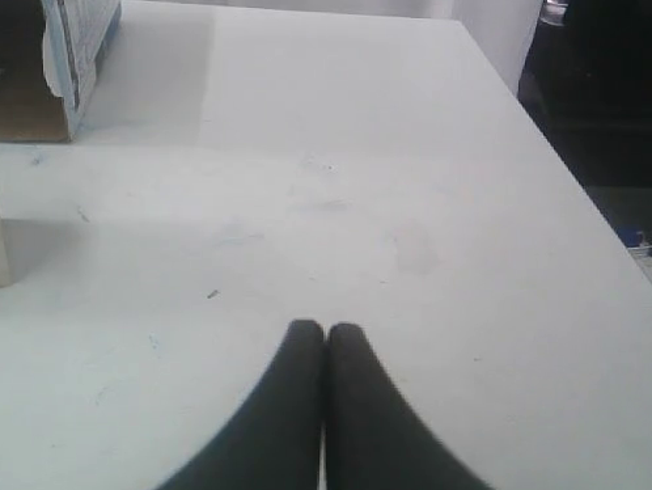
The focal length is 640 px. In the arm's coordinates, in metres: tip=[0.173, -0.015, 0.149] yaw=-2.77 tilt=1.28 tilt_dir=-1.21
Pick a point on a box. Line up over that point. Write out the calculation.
Box: at (15, 4)
Where the gripper would land: below the picture
Offset right in the picture: about -0.181 m
Offset up in the picture: about 0.306 m
Picture right, in the arm's axes = (cos(yaw), sin(yaw)) = (cos(-2.77), sin(-2.77)) = (-0.932, -0.363)
Picture up, in the arm's axes = (-sin(yaw), cos(yaw)) = (0.363, -0.932)
Move = offset right * picture right + offset up * picture up = -0.181 * (-0.932, -0.363) + 0.306 * (0.363, -0.932) = (0.280, -0.219) m
Target = tip + move = (0.173, -0.015) + (0.280, -0.219) = (0.453, -0.234) m
Length of the move = sqrt(0.280^2 + (-0.219)^2) = 0.355 m
Lined up before the move (within 0.02 m)? 0.355 >= 0.02, so no
